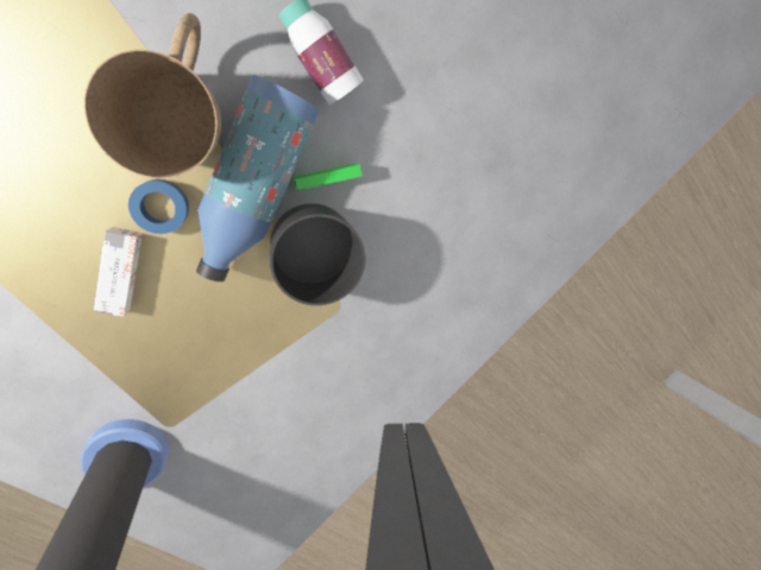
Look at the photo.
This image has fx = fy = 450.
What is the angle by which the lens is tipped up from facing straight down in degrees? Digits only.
24

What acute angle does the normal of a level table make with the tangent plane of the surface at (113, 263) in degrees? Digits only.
90

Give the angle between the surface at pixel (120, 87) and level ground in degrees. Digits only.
86

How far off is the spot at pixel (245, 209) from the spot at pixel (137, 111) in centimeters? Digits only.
14

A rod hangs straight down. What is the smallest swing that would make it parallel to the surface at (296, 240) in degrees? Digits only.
90

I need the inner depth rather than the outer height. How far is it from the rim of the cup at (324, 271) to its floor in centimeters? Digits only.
6

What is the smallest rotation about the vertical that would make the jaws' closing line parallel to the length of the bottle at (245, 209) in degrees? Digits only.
62

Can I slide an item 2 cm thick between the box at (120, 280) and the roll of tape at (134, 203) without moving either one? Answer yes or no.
no

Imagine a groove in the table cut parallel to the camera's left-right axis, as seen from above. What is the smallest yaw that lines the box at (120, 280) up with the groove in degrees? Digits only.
73

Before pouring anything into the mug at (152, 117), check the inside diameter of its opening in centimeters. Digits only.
9

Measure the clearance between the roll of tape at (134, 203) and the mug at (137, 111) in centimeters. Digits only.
2

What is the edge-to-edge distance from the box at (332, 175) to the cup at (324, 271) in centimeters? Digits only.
2

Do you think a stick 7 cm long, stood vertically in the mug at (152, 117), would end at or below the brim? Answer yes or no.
yes

